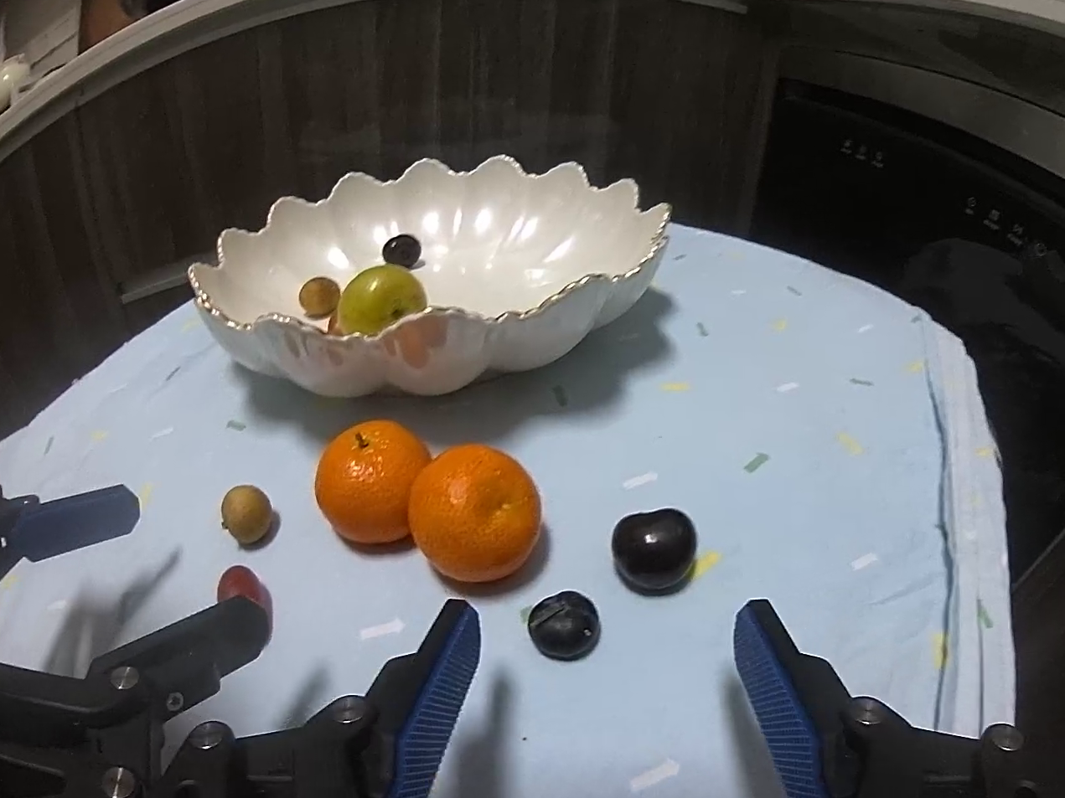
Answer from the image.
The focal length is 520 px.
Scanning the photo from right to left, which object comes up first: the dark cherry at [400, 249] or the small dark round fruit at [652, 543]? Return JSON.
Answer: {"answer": "the small dark round fruit"}
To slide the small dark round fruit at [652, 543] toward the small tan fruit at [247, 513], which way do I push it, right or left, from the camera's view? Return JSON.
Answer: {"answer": "left"}
